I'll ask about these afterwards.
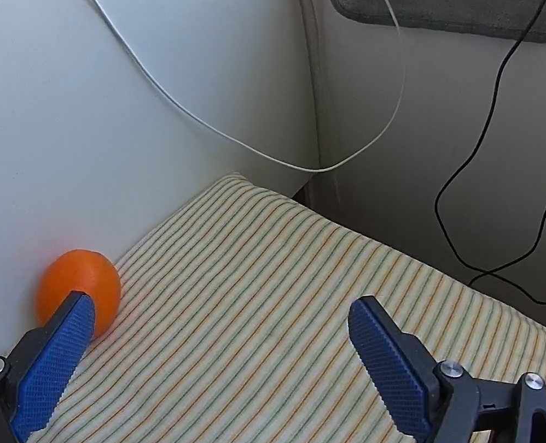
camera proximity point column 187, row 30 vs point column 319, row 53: point column 187, row 30
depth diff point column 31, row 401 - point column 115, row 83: -0.15 m
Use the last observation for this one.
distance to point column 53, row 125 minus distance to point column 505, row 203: -0.10 m
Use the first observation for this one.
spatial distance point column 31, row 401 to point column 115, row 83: 0.21 m
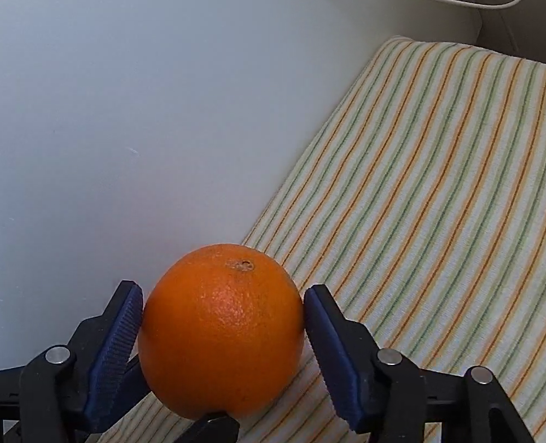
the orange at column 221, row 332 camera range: 0.10 m
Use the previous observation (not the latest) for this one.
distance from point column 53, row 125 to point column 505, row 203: 0.39 m
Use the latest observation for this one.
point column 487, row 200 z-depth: 0.10 m
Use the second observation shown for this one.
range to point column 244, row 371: 0.10 m
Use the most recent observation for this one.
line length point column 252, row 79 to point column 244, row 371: 0.13 m
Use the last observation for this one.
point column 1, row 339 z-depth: 0.14 m
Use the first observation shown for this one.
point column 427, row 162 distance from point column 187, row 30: 0.26 m
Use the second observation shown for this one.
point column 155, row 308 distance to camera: 0.10 m
